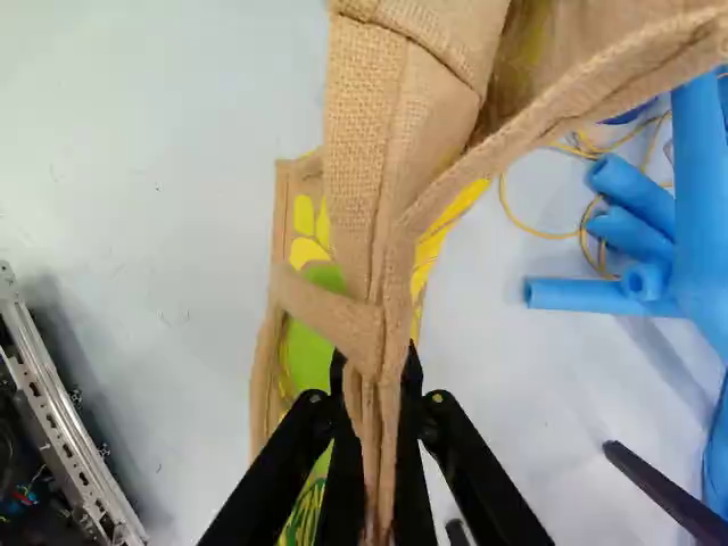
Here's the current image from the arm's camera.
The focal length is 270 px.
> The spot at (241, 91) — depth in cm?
Around 42.4 cm
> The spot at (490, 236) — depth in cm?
Around 49.9 cm
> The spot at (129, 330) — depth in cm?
Around 44.4 cm
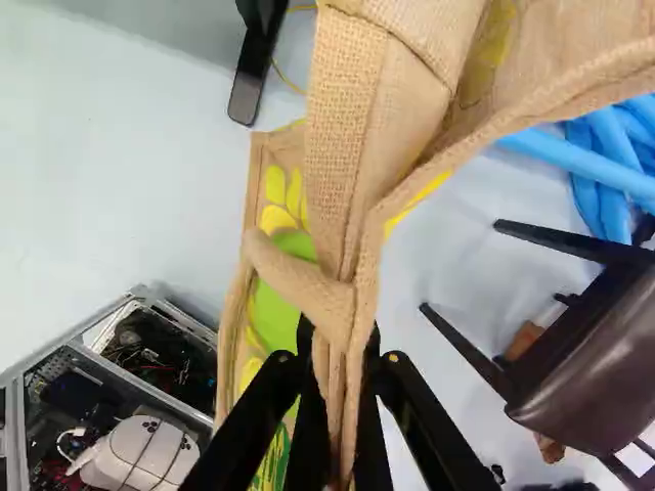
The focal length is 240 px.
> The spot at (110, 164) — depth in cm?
Around 64.7 cm
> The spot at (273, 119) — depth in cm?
Around 67.4 cm
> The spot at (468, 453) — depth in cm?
Around 8.4 cm
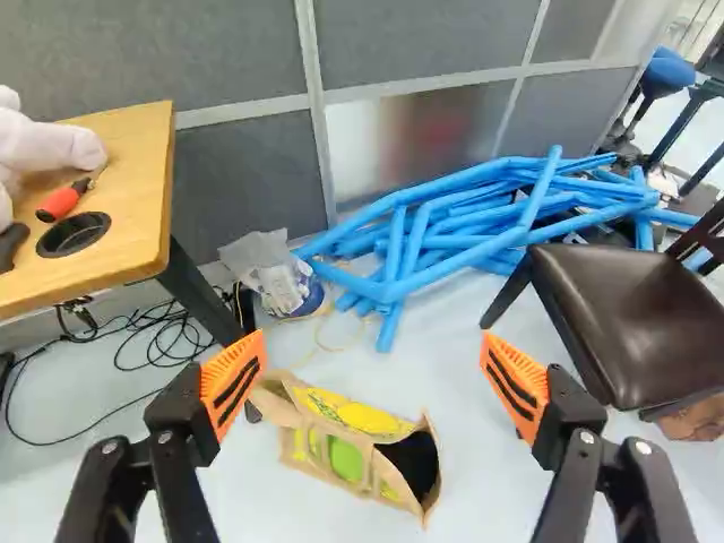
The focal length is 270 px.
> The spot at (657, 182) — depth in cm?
Around 153.7 cm
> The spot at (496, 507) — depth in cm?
Around 72.6 cm
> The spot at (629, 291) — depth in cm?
Around 63.8 cm
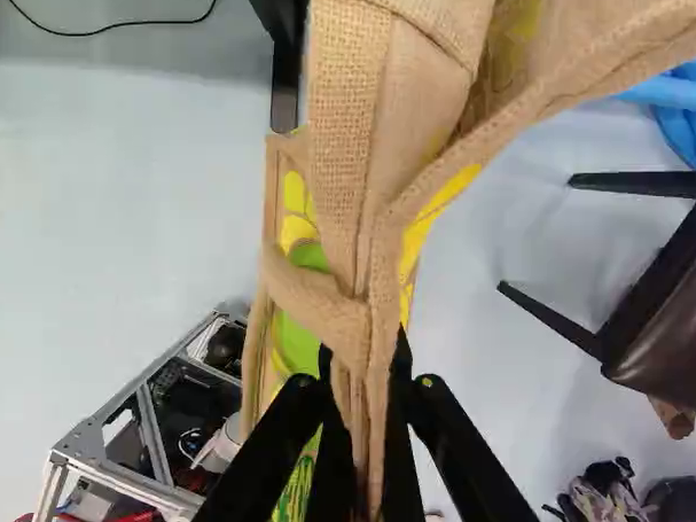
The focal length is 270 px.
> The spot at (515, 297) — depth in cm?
Around 78.6 cm
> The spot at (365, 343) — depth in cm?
Around 10.0 cm
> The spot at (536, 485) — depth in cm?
Around 109.5 cm
